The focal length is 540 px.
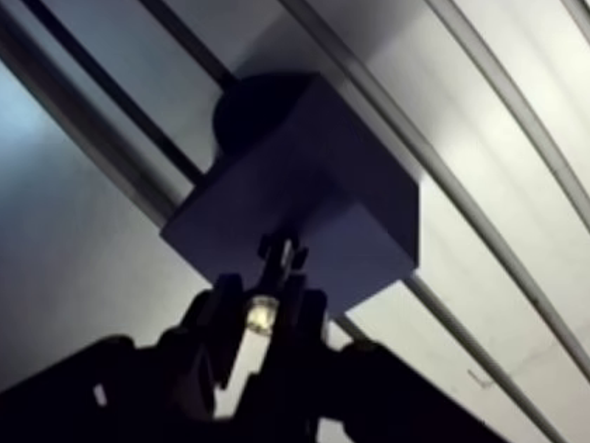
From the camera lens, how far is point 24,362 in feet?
1.249

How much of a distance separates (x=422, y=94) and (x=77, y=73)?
0.582ft

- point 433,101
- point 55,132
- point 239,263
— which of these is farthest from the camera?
point 55,132

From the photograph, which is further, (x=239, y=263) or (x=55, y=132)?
(x=55, y=132)

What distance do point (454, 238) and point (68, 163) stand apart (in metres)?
0.211

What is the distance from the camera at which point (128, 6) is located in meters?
0.239

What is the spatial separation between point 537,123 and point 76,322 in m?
0.308

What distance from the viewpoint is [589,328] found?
27.8 cm

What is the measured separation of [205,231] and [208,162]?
0.074 metres

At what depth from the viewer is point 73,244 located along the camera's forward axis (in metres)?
0.306

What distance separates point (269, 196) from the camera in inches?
7.72

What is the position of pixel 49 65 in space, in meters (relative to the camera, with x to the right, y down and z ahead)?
(-0.136, -0.085, 0.264)

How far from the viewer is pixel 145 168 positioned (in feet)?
0.935

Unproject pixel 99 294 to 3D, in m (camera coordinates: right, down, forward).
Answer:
(-0.125, 0.045, 0.323)

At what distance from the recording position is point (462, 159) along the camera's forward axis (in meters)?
0.246

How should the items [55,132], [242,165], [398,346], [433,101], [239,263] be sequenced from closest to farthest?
1. [242,165]
2. [239,263]
3. [433,101]
4. [55,132]
5. [398,346]

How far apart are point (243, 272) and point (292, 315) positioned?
0.244ft

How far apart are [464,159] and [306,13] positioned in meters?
0.101

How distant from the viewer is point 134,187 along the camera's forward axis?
0.282m

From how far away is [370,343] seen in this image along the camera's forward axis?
128 millimetres

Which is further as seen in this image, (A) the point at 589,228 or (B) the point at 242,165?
(A) the point at 589,228

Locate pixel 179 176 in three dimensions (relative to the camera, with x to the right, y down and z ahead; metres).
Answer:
(-0.062, -0.024, 0.282)

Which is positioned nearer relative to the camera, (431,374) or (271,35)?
(271,35)
